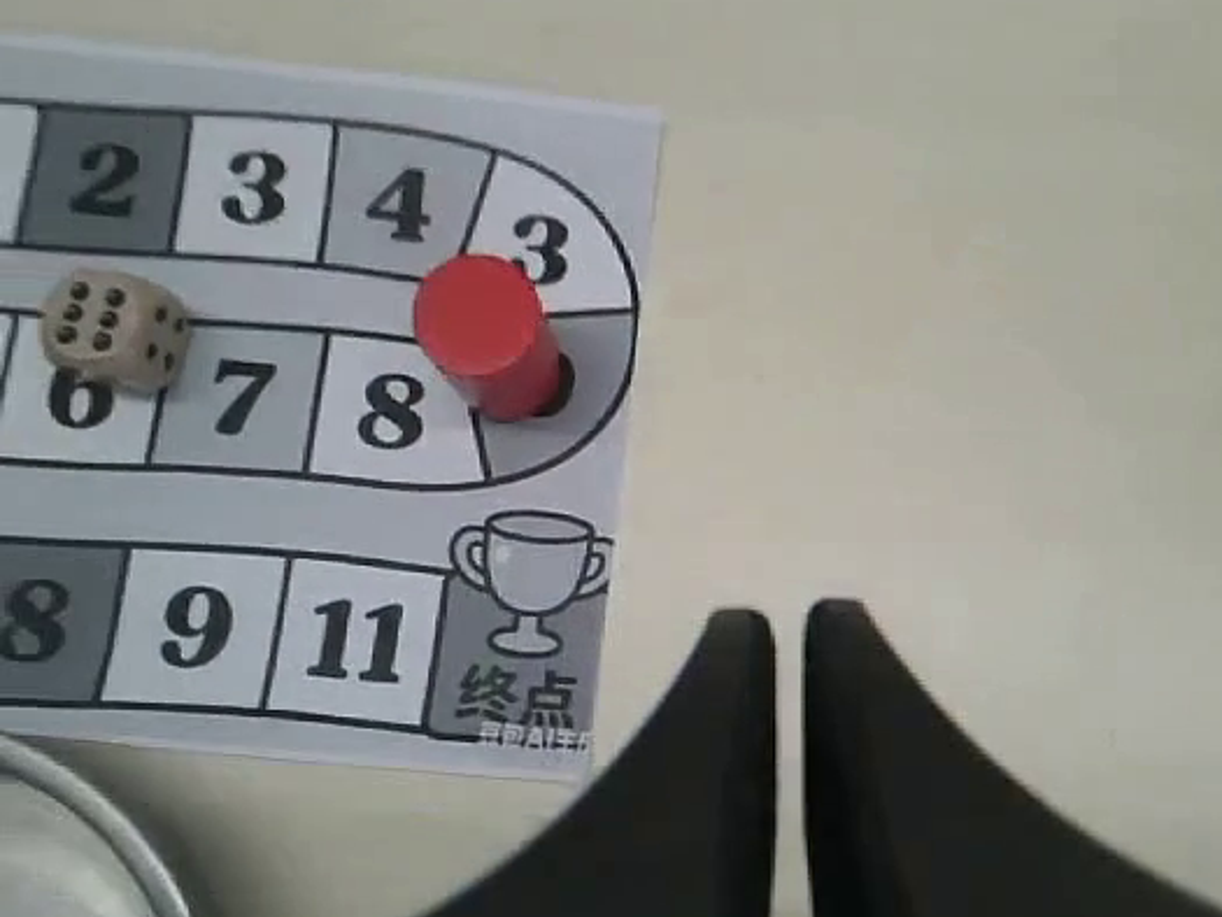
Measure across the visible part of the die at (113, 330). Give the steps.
Real size ≈ 3.0 cm
Opposite edges: (100, 378), (130, 275)
Apparent size = √((130 - 100)² + (378 - 275)²) = 107 px
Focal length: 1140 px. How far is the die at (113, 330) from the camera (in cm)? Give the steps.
Distance = focal length × real size / apparent size = 1140 × 3.0 / 107 = 32.0 cm
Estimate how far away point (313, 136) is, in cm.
36.8
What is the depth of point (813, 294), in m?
0.372
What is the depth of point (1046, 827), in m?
0.074
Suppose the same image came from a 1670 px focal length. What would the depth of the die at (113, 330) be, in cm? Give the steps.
Distance = focal length × real size / apparent size = 1670 × 3.0 / 107 = 46.8 cm
